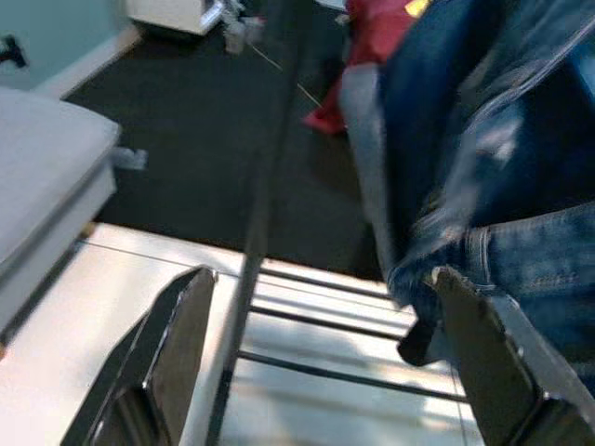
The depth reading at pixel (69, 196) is 713 millimeters.
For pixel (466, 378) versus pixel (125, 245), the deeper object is pixel (125, 245).
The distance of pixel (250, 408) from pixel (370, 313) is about 362 millimeters.
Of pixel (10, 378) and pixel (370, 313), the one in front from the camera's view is pixel (10, 378).
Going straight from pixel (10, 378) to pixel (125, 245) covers 361 millimeters.
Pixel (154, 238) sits 1006 millimeters from the camera.
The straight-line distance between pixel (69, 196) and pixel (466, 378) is 790 millimeters.
